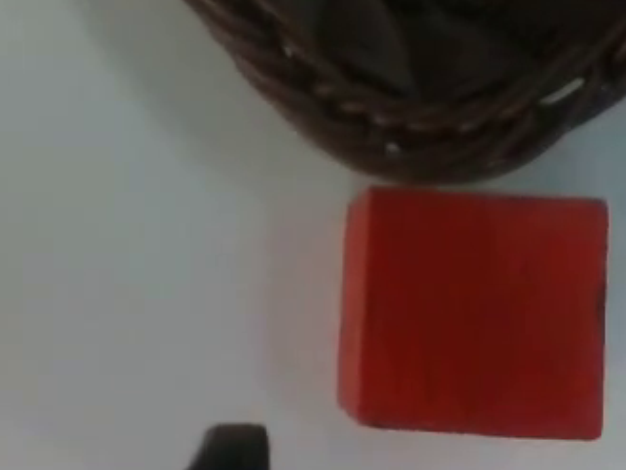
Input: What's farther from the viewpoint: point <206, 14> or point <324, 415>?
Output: point <324, 415>
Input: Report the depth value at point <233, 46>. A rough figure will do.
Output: 22 centimeters
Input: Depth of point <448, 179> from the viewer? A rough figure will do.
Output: 22 centimeters
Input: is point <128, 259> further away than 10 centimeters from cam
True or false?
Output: true
